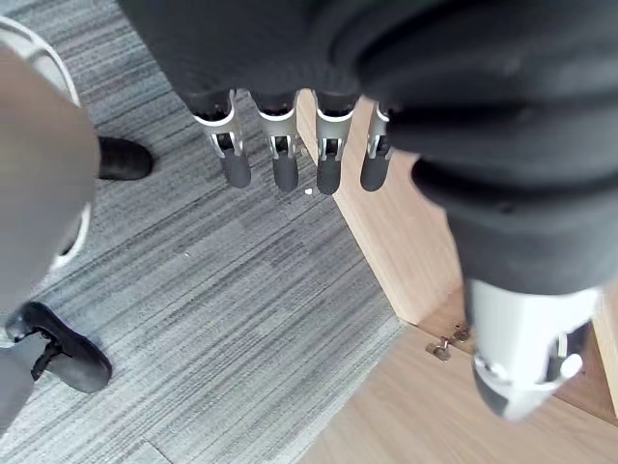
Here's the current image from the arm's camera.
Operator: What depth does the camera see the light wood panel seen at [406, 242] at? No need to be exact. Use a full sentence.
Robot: The depth at the light wood panel seen at [406, 242] is 67 cm.
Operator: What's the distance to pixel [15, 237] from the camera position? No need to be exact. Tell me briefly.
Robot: In camera coordinates, pixel [15, 237] has a depth of 11 cm.
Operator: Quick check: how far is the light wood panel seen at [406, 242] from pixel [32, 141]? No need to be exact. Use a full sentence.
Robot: From the light wood panel seen at [406, 242] to pixel [32, 141] it is 64 cm.
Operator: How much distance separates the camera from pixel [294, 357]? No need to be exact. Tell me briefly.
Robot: Measured from the camera, pixel [294, 357] is 65 cm away.
